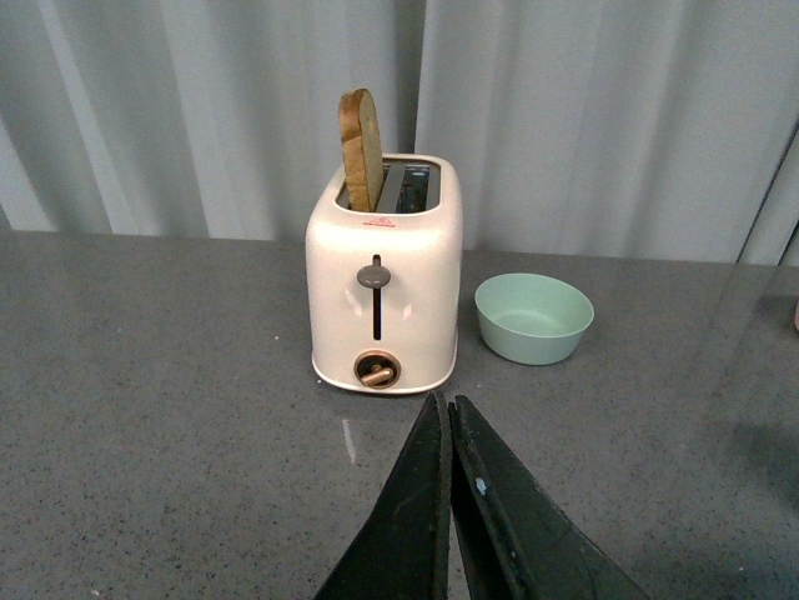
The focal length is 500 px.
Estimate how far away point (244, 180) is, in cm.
68.7
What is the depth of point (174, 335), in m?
0.536
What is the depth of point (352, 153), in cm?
41.1
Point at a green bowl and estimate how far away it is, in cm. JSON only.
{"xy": [537, 318], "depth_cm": 56.1}
